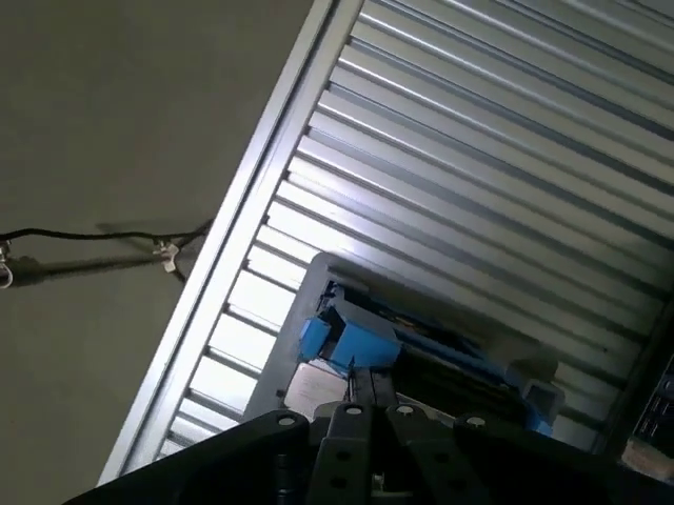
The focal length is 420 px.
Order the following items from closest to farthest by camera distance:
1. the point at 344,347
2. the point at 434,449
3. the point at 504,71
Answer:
1. the point at 434,449
2. the point at 344,347
3. the point at 504,71

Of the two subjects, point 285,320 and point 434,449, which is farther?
point 285,320

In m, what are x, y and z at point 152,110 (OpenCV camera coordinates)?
(-0.472, -0.379, 1.062)

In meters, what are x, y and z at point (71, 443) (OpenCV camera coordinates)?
(-0.732, 0.512, 1.138)

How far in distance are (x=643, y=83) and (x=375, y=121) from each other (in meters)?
0.214

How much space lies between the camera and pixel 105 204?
1075mm

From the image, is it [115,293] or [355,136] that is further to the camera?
[115,293]

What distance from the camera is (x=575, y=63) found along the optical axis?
0.328m

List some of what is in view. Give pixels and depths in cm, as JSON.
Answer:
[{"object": "blue rail", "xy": [350, 342], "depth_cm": 18.3}]

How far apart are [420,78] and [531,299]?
7.83 inches

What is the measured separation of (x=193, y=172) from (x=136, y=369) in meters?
0.554

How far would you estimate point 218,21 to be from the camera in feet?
3.423

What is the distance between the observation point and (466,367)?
8.49 inches

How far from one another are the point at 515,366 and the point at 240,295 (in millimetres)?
229

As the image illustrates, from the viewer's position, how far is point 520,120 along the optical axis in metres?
0.330

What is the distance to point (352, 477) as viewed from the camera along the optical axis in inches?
3.49

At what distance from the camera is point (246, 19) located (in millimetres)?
1042

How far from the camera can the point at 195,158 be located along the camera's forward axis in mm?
1061
